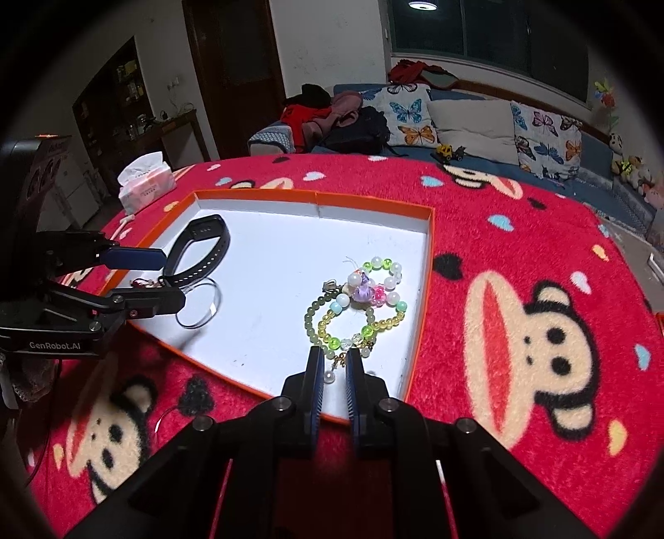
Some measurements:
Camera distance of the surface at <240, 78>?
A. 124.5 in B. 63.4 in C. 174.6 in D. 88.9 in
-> B.
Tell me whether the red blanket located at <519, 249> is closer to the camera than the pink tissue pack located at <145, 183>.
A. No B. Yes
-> B.
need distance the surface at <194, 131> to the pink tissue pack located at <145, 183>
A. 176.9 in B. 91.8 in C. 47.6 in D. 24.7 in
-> B.
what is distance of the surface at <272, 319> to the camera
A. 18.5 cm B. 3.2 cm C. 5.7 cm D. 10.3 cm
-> A.
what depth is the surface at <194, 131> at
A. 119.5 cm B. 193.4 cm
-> B.
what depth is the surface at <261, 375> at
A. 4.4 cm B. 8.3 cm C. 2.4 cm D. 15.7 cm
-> D.
